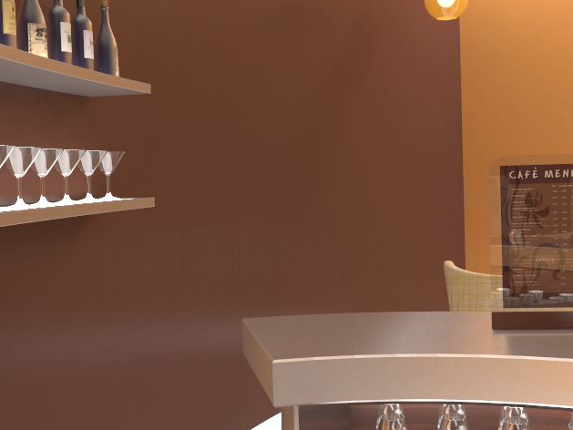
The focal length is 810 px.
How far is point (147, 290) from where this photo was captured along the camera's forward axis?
351 centimetres

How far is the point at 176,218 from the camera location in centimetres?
375

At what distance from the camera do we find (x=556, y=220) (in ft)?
6.22

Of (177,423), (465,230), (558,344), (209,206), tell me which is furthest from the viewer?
(465,230)

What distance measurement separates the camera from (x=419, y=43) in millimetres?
6234

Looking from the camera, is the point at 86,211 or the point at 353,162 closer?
the point at 86,211

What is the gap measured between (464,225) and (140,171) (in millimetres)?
3999

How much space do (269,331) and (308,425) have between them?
1.00ft

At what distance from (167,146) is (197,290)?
728 mm

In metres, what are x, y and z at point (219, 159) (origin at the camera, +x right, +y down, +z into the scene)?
(-0.34, -0.28, 4.14)

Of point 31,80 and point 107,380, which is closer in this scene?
point 31,80

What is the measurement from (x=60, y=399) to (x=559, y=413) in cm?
178

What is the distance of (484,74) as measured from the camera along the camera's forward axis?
664cm

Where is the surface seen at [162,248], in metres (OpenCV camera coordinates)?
(-0.55, 0.15, 3.64)

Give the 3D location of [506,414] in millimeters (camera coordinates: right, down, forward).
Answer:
(475, 433, 1741)

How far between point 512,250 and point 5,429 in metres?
1.64

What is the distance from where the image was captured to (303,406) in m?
1.76

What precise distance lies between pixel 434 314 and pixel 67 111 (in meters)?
1.56

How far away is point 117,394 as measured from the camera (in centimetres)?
327

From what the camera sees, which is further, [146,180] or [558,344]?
[146,180]

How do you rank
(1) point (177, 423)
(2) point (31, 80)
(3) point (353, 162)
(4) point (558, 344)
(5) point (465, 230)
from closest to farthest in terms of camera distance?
(4) point (558, 344) < (2) point (31, 80) < (1) point (177, 423) < (3) point (353, 162) < (5) point (465, 230)

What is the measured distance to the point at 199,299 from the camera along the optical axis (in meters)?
3.96

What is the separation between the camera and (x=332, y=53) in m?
5.24
